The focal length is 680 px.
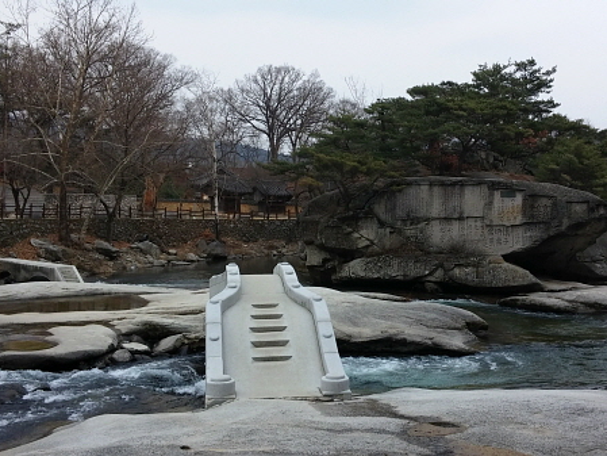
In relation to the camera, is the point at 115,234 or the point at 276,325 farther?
the point at 115,234

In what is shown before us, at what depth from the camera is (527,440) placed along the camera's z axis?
6309 mm

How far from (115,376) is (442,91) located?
925 inches

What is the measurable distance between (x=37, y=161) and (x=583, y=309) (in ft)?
94.5

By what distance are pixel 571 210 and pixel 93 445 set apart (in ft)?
68.9

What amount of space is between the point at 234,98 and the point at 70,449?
2258 inches

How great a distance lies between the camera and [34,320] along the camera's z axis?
14.0m

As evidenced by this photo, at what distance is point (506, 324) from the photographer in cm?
1840

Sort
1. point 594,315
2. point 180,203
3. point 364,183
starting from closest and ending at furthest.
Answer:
point 594,315, point 364,183, point 180,203

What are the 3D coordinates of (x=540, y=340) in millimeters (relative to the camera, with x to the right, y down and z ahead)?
(5618, 2665, 16211)

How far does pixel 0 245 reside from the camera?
3198cm

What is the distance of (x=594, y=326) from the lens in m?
18.0

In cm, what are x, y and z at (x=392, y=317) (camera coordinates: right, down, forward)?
(193, 193, 1470)

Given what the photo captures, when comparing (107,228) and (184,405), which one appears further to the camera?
(107,228)

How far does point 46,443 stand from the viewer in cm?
698

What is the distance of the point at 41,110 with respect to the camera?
3356cm

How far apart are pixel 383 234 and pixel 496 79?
621 inches

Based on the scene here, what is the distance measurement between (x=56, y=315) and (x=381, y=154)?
57.3 ft

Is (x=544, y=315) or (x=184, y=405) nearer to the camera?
(x=184, y=405)

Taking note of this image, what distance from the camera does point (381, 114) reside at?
99.7ft

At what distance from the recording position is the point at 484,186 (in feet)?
80.8

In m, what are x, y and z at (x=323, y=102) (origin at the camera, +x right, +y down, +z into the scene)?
(1.81, -11.22, 60.63)

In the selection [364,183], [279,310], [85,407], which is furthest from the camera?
[364,183]
